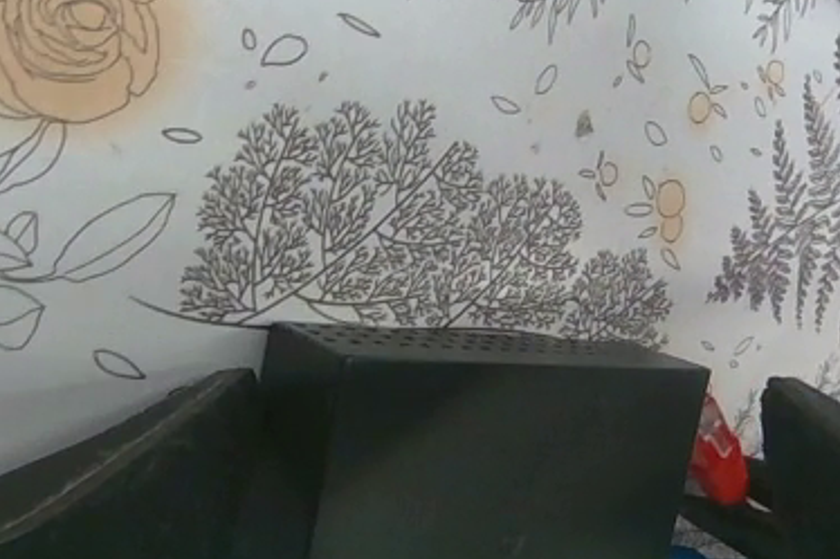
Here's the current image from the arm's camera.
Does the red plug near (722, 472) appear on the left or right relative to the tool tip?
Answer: right
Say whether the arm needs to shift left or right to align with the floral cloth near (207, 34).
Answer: left
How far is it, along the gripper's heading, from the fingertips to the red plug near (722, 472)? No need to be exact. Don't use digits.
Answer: one inch
